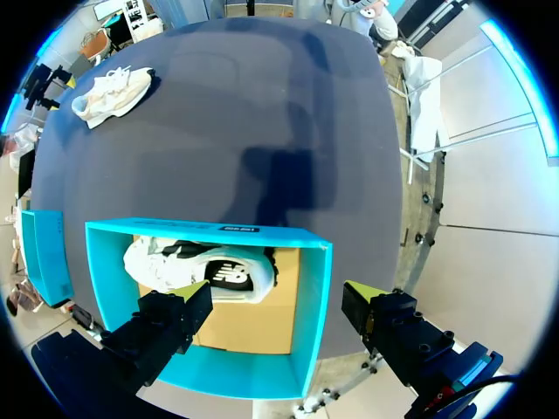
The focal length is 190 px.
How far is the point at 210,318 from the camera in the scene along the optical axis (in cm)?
32.2

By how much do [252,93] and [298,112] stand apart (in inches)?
4.10

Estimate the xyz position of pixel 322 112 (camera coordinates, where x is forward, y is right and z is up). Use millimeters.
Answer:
(338, 93, 212)

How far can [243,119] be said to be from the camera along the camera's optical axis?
0.326 metres

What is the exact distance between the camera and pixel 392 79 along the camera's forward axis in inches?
44.33

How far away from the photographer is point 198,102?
318 millimetres

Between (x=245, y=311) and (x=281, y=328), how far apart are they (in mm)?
86

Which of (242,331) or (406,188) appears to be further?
(406,188)

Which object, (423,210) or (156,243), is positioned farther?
(423,210)

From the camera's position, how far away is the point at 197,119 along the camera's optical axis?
0.319 metres

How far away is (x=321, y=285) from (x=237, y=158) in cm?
25.9

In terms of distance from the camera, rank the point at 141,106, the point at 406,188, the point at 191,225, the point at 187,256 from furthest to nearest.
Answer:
the point at 406,188, the point at 141,106, the point at 191,225, the point at 187,256

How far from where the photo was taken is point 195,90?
1.037 feet

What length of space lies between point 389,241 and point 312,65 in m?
0.453

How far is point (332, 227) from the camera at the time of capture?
342 mm

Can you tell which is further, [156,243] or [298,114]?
[298,114]

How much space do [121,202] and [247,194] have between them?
301mm

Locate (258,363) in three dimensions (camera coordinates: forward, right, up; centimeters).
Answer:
(29.7, -4.3, -32.0)

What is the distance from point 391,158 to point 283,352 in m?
0.506

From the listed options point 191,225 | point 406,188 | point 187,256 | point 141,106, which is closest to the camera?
point 187,256

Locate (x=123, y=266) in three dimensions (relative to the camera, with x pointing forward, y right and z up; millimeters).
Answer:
(268, -317, -109)

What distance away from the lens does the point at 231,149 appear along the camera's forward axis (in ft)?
1.069

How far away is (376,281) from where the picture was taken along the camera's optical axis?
353 mm
